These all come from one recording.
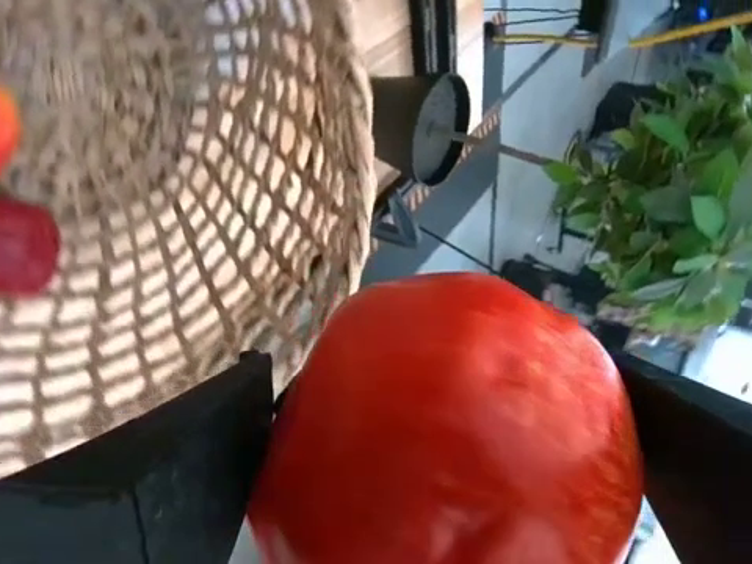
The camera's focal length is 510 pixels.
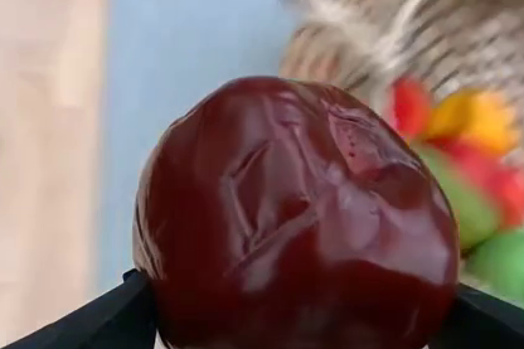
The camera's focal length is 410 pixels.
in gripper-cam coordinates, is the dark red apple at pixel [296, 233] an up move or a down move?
up
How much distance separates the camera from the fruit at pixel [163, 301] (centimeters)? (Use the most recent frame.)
9.2
